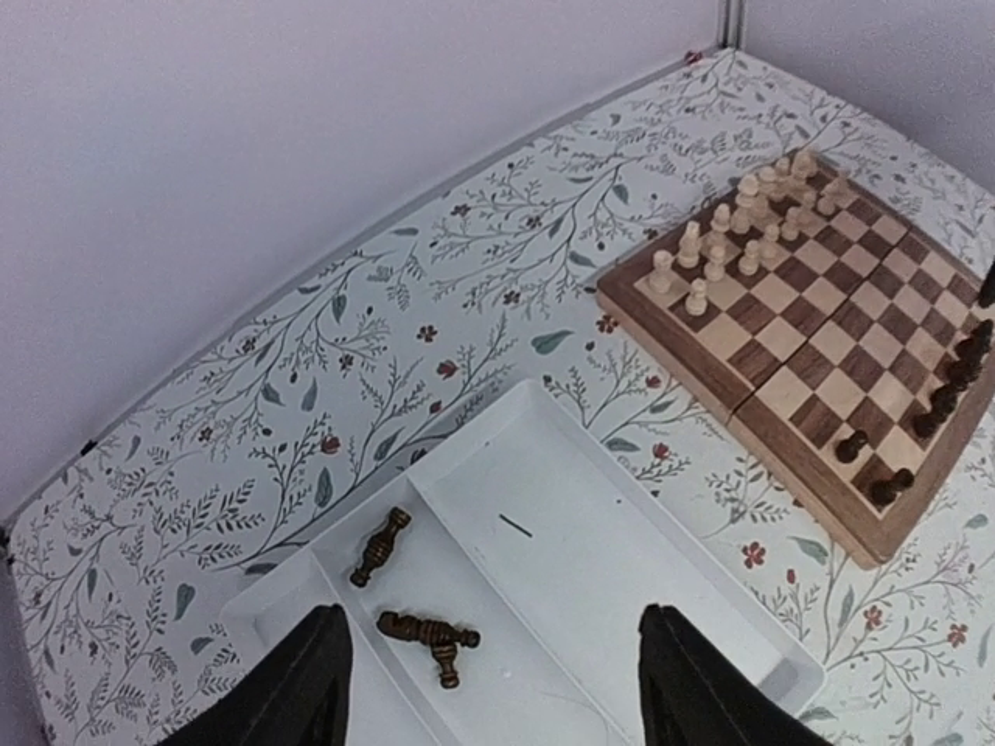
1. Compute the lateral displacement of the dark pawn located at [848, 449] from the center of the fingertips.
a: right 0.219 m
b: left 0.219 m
a
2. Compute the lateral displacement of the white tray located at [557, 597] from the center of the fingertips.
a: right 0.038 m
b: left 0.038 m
a
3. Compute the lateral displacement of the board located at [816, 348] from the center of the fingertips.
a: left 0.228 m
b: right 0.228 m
b
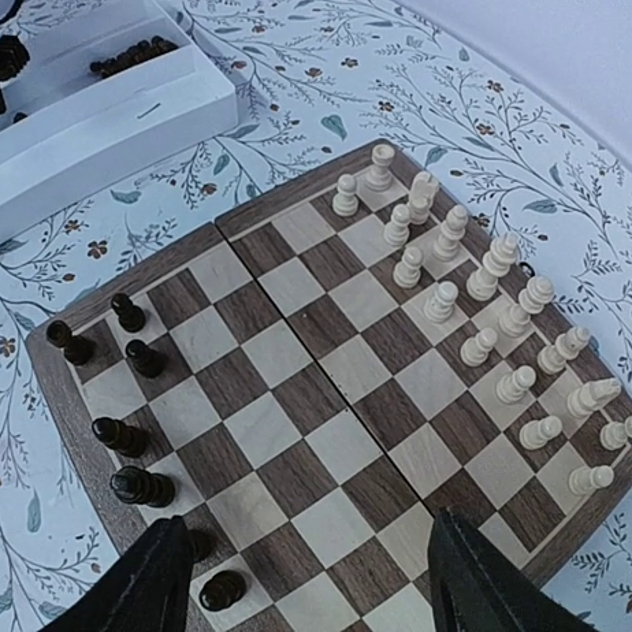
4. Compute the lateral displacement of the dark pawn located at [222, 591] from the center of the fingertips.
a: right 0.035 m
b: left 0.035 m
b
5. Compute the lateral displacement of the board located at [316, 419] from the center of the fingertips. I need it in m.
right 0.007 m
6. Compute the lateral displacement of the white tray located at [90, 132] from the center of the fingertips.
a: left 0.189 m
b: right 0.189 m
a
